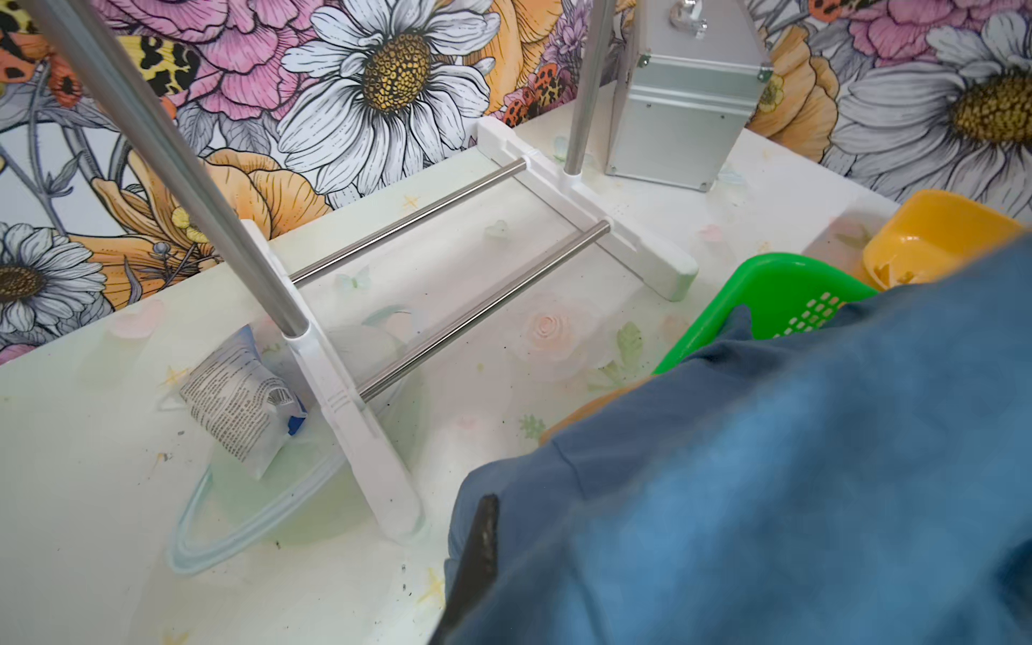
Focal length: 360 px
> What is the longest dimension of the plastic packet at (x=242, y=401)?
~110 mm
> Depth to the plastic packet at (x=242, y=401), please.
~318 mm
